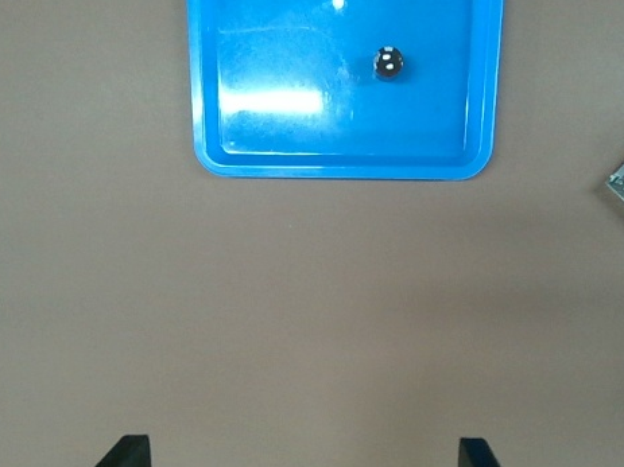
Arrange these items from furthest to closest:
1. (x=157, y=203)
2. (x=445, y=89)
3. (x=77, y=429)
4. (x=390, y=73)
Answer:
1. (x=77, y=429)
2. (x=157, y=203)
3. (x=445, y=89)
4. (x=390, y=73)

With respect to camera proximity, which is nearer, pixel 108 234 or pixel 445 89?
pixel 445 89

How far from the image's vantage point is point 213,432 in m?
0.694

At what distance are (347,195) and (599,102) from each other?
303 millimetres

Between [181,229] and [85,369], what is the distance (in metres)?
0.237

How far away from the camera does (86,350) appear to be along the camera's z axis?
27.20 inches

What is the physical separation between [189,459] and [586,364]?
0.540m

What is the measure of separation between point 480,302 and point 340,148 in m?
0.253

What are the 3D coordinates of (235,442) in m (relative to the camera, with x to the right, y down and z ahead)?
(-0.104, 0.283, 0.693)

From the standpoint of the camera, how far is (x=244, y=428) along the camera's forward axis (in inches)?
27.09

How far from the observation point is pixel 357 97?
605 mm

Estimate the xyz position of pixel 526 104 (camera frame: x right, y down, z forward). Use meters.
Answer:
(0.243, -0.146, 0.589)

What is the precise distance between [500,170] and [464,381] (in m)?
0.268

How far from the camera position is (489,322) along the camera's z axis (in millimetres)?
633

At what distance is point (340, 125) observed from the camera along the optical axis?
613 millimetres

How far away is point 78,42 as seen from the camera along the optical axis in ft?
2.055

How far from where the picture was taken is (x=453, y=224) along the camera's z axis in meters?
0.618

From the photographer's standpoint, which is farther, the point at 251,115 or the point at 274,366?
the point at 274,366

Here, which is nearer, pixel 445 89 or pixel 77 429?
pixel 445 89

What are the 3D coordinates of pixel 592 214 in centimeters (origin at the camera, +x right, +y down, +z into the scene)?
(33.0, -2.2, 60.0)

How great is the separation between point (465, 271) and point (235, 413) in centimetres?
35.4

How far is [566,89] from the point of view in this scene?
58.2cm

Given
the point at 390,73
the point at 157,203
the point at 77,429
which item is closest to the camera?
the point at 390,73
